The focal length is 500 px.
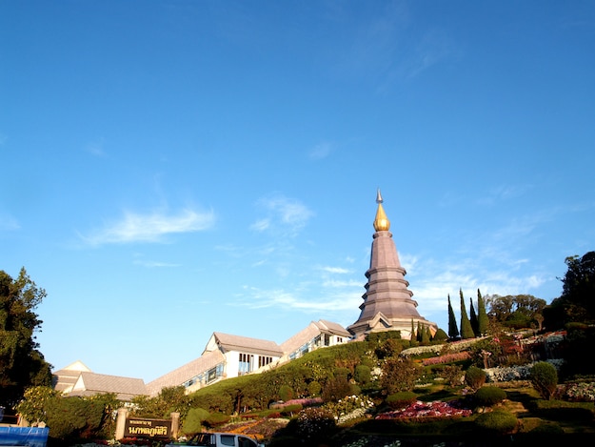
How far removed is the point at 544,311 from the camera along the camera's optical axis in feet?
176

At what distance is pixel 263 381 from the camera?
161ft

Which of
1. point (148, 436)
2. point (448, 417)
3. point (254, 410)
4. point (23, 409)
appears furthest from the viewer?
point (254, 410)

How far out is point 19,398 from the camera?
46.3 m

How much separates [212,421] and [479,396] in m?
24.4

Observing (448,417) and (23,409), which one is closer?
(448,417)

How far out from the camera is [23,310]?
45.7 meters

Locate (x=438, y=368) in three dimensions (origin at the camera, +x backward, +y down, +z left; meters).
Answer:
(-41.14, 11.88, -11.56)

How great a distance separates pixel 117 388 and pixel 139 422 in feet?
121

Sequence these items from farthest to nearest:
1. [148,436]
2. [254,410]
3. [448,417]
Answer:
[254,410], [148,436], [448,417]

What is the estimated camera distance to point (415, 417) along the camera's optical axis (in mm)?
24710

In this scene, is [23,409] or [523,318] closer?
[23,409]

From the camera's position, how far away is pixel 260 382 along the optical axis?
4906 centimetres

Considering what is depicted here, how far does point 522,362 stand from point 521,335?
1052cm

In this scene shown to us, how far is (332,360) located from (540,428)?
3781 cm

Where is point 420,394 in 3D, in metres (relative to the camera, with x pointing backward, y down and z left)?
(-32.05, 10.90, -7.85)

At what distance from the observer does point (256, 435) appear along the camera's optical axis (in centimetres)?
3203

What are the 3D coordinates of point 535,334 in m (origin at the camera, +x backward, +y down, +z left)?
(-43.66, 9.63, -20.72)

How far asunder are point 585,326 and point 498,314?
95.2 ft

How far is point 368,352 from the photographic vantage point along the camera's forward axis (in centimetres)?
5543

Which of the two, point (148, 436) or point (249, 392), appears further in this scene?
point (249, 392)

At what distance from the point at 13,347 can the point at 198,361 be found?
25021 mm

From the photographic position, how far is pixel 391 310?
238 feet
